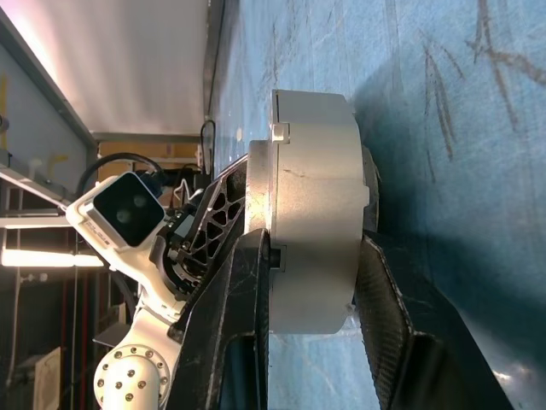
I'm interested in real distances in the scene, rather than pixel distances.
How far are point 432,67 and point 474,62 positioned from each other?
15mm

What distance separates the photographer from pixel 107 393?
0.25m

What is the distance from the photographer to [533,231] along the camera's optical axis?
0.07 metres

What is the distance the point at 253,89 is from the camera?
36.4 centimetres

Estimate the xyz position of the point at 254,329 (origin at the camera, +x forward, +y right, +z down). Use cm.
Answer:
(6.2, -0.3, 2.2)

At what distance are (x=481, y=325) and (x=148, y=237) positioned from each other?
0.19 meters

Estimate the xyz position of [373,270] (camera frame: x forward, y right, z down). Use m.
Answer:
(0.078, 0.023, 0.014)

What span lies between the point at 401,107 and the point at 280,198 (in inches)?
2.22

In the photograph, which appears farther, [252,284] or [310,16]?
[310,16]

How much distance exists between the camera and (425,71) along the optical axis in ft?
0.33

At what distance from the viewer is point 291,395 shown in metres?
0.24

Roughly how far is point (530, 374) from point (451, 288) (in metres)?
0.03

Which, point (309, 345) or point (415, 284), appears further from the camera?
point (309, 345)

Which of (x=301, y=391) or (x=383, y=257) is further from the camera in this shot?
(x=301, y=391)

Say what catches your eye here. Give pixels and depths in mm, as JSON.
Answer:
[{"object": "housing", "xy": [312, 214], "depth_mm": 87}]

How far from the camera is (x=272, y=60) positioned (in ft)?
0.91

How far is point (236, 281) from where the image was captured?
2.82 inches

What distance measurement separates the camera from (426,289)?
0.221ft
